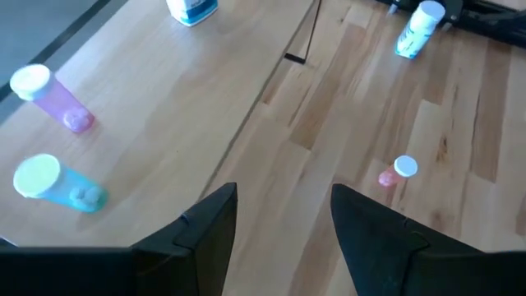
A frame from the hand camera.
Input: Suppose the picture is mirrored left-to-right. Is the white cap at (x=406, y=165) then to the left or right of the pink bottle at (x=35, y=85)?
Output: Left.
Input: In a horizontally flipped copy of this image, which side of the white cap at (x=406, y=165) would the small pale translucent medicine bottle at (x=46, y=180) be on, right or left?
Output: Right.
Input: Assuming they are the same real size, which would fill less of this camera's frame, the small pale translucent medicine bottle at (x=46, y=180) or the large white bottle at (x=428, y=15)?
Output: The large white bottle.
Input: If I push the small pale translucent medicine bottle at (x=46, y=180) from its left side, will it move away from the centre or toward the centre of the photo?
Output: Toward the centre.
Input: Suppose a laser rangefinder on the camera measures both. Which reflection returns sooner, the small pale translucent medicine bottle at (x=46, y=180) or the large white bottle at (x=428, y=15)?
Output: The small pale translucent medicine bottle.
